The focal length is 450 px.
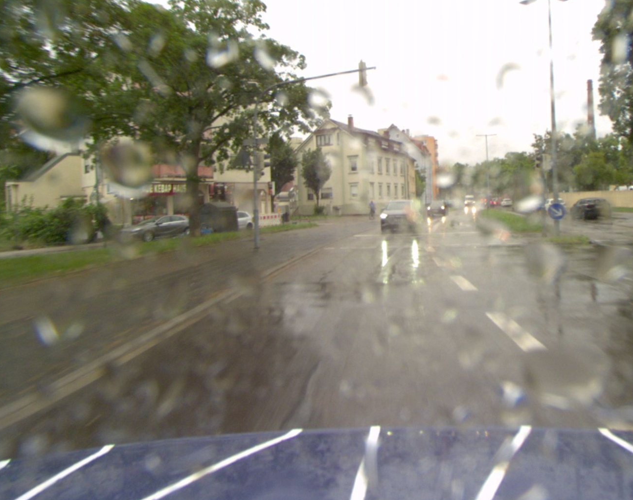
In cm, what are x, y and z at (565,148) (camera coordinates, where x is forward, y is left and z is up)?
(6640, -4097, 1641)

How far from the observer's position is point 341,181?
5770cm

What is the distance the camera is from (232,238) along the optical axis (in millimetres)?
19133

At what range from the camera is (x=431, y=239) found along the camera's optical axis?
18.4 m

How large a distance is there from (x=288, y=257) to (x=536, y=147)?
67.4 meters

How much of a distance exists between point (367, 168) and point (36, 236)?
3700 centimetres

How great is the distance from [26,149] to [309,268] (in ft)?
29.8

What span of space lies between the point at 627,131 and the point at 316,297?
27.0 meters

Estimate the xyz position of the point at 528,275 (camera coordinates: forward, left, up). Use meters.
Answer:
(9.19, -4.65, -0.56)

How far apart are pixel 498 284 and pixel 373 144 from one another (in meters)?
51.8

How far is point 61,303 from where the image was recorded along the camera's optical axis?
328 inches

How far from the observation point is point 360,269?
10.9 metres

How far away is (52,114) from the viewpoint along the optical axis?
14.8 m

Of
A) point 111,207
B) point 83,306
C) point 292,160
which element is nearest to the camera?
point 83,306

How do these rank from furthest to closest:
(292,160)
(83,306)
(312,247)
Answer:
1. (292,160)
2. (312,247)
3. (83,306)

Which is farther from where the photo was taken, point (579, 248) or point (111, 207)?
point (111, 207)

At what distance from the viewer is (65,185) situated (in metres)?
38.2

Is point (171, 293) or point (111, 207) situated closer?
point (171, 293)

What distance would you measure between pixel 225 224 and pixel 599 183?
4507cm

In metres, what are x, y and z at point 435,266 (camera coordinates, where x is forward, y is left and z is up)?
(11.17, -3.14, -0.42)

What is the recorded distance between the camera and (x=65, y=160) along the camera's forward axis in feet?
125

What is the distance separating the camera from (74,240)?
26.8 meters

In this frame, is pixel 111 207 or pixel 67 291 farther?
pixel 111 207
